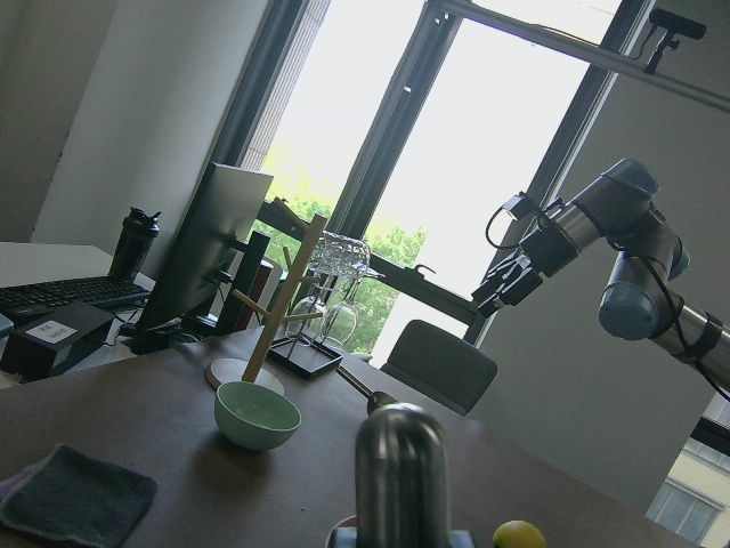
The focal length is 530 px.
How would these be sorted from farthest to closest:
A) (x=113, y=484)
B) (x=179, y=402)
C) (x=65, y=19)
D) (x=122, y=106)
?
1. (x=122, y=106)
2. (x=65, y=19)
3. (x=179, y=402)
4. (x=113, y=484)

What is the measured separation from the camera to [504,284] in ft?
2.782

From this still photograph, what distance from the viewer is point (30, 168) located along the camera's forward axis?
2.102 m

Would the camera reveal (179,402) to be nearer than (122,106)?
Yes

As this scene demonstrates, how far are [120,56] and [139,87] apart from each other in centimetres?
17.6

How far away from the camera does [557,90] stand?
8.561ft

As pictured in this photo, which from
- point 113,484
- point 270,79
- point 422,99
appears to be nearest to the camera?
point 113,484

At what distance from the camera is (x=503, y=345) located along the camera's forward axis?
92.69 inches

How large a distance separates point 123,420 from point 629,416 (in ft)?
6.871

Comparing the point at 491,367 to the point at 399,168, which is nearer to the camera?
the point at 491,367

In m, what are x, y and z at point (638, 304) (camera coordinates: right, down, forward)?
(0.384, 0.038, 0.746)

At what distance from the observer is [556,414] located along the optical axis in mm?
2290

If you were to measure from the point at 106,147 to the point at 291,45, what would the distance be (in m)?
1.288

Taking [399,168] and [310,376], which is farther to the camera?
[399,168]

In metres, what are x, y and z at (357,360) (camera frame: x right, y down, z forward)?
(-0.021, 0.220, 1.402)

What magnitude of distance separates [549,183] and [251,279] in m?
1.865

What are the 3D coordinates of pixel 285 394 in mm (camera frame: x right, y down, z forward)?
(-152, 224, 1014)

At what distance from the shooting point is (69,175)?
84.91 inches

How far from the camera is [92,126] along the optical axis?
84.93 inches

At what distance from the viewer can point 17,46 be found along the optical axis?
6.790 ft

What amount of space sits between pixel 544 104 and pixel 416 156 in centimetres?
67.9

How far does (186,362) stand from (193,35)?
2026mm

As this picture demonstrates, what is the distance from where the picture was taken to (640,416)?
2189mm
